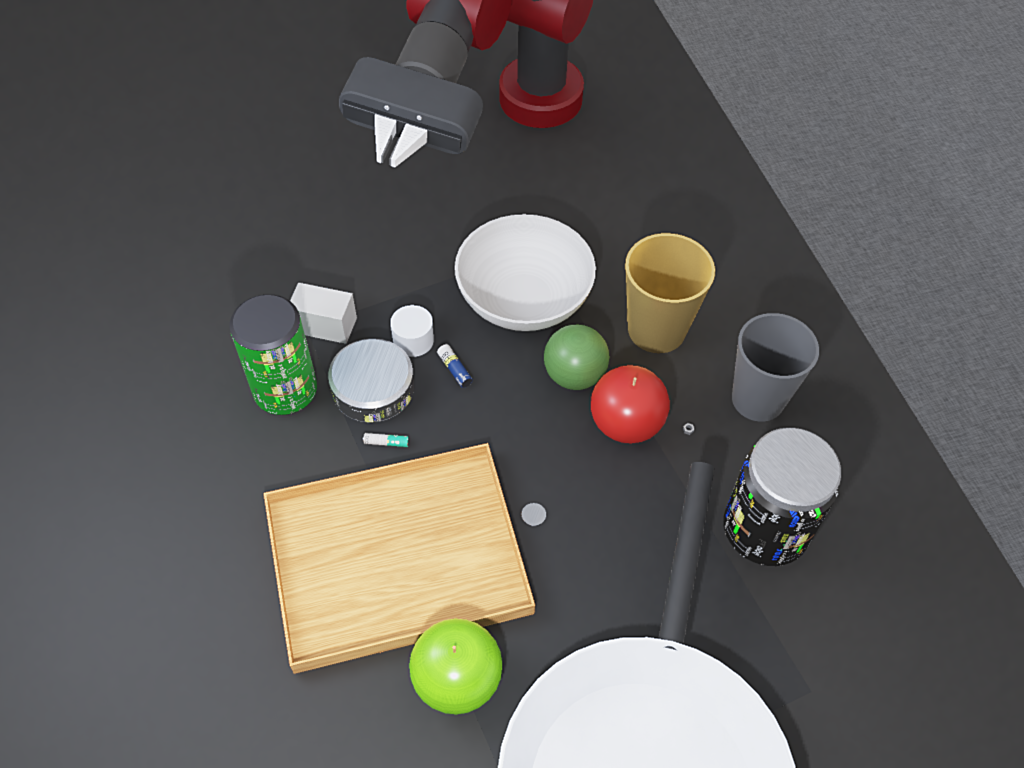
| point-to-point distance the coin located at [533, 514]–the surface at [940, 114] | 200 cm |
| the coin located at [533, 514] observed depth | 102 cm |
| nearest to cam (the cylinder located at [412, 330]|the surface at [836, 186]) | the cylinder located at [412, 330] |
| depth at the cup located at [668, 279] | 113 cm |
